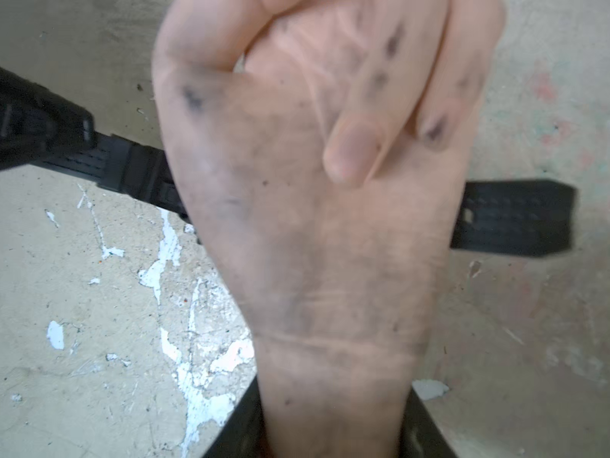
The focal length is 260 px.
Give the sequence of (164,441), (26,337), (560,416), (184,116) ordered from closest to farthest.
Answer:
(184,116), (560,416), (164,441), (26,337)

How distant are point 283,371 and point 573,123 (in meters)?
0.19

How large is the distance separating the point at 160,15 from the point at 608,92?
0.29 meters

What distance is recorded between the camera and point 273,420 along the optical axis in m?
0.06

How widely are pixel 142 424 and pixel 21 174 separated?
181mm

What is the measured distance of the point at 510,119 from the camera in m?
0.14

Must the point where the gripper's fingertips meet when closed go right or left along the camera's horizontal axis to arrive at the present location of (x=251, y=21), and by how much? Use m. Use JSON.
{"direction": "left", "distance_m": 0.020}

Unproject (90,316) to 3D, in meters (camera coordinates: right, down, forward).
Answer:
(-0.135, 0.052, 0.175)

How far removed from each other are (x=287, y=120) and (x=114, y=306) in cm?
17.6

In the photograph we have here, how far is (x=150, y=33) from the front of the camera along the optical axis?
0.626ft

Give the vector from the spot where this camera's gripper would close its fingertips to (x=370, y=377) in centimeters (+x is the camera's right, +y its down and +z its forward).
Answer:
(0.7, -1.8, -3.6)

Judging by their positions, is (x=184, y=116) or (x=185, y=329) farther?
(x=185, y=329)

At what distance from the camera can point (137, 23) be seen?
0.19 metres

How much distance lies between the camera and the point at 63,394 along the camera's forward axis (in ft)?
0.57

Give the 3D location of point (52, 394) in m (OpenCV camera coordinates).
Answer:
(-0.157, 0.096, 0.174)

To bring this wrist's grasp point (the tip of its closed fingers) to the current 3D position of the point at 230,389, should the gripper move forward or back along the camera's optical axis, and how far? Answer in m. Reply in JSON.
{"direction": "forward", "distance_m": 0.057}

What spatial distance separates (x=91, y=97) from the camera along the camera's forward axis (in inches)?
7.63

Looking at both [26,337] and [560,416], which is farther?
[26,337]

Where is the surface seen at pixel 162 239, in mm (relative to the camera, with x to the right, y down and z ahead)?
(-90, 6, 171)

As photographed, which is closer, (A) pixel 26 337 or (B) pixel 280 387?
(B) pixel 280 387

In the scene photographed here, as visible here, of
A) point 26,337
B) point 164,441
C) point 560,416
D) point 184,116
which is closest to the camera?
point 184,116

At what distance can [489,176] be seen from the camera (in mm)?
136

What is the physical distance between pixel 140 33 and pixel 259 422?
24.0cm

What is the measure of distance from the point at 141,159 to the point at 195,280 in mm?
70

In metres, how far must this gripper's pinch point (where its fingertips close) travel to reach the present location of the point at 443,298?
0.08

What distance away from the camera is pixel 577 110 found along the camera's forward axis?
0.428 feet

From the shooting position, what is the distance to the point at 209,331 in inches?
6.22
